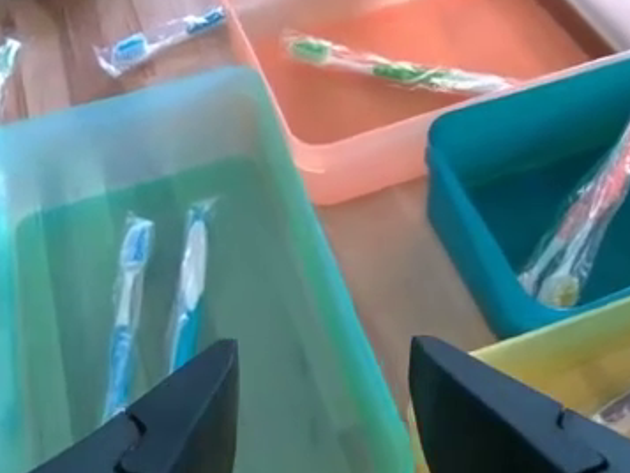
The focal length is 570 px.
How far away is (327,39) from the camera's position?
0.445 metres

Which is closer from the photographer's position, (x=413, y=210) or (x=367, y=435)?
(x=367, y=435)

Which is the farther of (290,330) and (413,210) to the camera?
(413,210)

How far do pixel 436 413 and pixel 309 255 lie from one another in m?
0.227

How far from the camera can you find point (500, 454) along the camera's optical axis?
2.86 inches

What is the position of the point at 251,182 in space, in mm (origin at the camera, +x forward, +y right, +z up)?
(374, -42, 35)

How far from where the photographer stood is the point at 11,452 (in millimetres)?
282

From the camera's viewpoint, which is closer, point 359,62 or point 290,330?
point 290,330

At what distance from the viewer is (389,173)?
0.357 metres

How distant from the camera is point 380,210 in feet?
1.191

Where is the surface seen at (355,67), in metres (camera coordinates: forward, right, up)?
(0.421, 0.028, 0.121)

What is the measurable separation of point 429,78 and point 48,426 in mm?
328

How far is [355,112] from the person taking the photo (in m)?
0.407

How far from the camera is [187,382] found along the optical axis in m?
0.082

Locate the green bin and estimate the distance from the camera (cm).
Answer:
(147,297), 33.1 cm

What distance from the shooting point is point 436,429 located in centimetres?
9.2

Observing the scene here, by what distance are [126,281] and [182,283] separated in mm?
35

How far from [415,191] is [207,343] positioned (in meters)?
0.162
